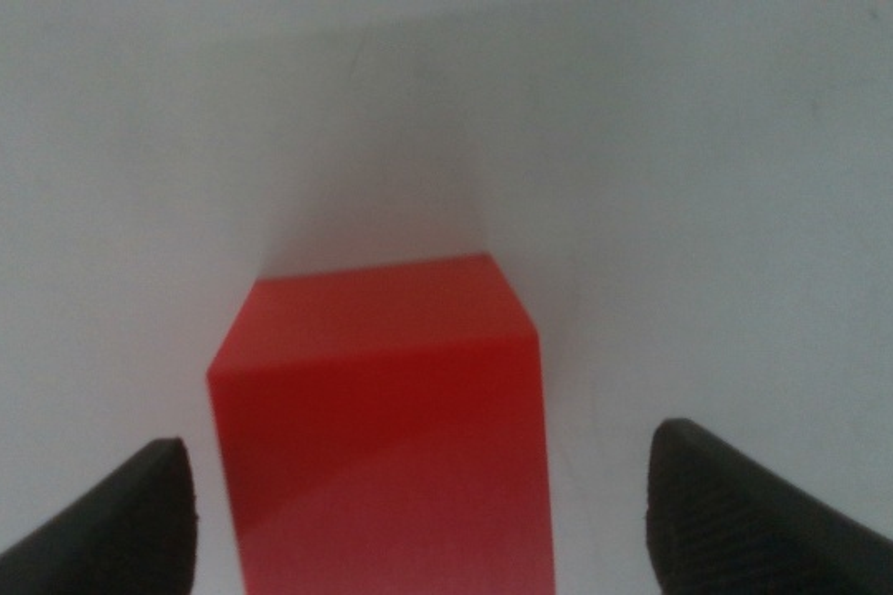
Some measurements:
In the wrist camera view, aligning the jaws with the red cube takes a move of 0.8 cm to the left and 1.4 cm up.
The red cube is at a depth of 11.3 cm.
